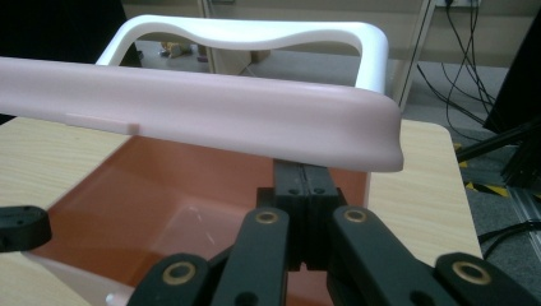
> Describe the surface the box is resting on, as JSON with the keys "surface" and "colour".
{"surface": "tabletop with a wood-like finish", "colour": "light tan"}
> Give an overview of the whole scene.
A black robotic gripper reaches in from the bottom of the view and meets the edge of a pale pink lid or panel above an open, reddish-pink box. The box sits on a light wood-look table, with a curved white handle or frame behind it. In the background there are a grey floor, dark cables and some yellow-and-black striped markings.
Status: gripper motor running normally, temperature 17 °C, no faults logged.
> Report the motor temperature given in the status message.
The motor temperature is 17 °C.
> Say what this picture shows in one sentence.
A black gripper is at the edge of a pale pink lid-like piece over an open pinkish box on a light wood-look table.
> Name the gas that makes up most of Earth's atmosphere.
Nitrogen makes up most of Earth's atmosphere.
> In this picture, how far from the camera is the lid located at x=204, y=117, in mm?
Around 95 millimeters.
